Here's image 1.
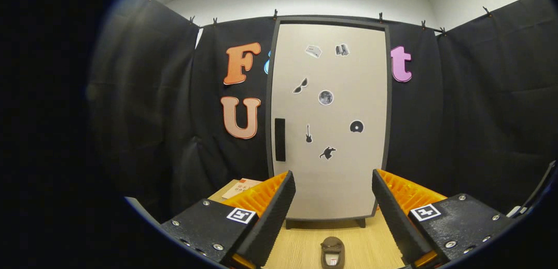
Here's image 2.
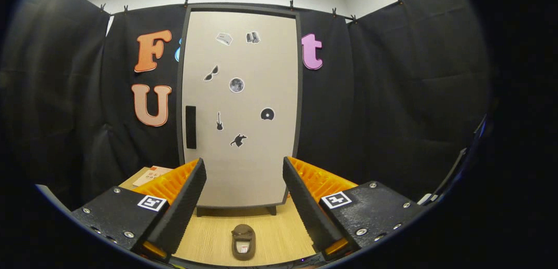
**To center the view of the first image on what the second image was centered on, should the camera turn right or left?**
right

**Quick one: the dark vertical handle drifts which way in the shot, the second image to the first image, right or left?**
right

